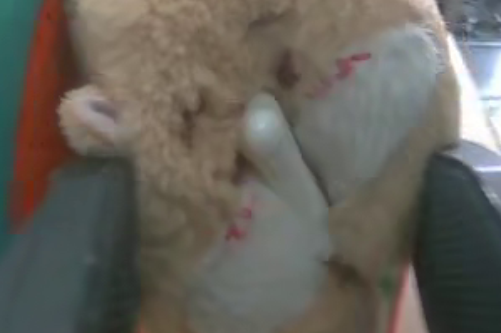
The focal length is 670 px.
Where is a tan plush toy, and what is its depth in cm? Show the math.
Pixel: (258, 37)
Edges: (66, 98), (456, 123)
Size in the image = sqrt((456 - 66)^2 + (123 - 98)^2) = 391 px
Real size ≈ 5.3 cm
Depth = focal length * real size / size in the image = 670 * 5.3 / 391 = 9.1 cm
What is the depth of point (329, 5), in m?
0.09
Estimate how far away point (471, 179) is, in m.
0.08
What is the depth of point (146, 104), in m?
0.09
